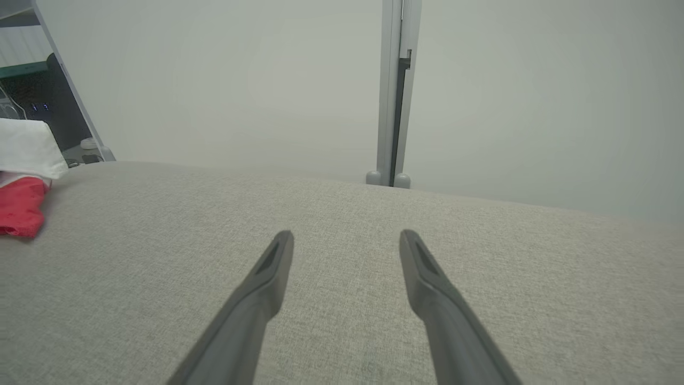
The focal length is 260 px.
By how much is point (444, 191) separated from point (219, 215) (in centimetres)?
52.1

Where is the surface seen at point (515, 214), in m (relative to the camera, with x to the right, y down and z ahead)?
(0.187, 0.001, 0.279)

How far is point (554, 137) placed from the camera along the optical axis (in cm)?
51.0

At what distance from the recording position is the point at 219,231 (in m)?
0.25

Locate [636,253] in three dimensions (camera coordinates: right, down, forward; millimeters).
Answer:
(267, 36, 224)

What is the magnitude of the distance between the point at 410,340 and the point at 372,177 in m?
0.55

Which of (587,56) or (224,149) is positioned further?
(224,149)

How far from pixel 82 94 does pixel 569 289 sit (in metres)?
1.26

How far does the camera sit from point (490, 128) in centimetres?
53.7

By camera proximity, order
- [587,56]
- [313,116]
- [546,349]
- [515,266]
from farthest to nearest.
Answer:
[313,116]
[587,56]
[515,266]
[546,349]

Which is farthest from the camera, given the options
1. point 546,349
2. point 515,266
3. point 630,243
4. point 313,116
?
point 313,116

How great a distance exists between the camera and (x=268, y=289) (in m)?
0.08

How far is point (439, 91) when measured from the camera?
0.53 m

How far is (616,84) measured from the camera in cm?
43.6

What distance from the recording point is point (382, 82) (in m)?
0.56

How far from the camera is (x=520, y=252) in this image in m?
0.22

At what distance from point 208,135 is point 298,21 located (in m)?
0.41

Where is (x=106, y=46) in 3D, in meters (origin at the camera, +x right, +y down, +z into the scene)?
(-0.656, -0.465, 0.696)

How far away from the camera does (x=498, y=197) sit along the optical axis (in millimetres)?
605

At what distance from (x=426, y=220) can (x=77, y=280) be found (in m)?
0.31

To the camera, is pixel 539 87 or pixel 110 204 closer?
pixel 110 204

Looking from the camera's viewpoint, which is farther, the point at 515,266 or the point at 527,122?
the point at 527,122

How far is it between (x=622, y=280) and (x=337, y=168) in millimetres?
575
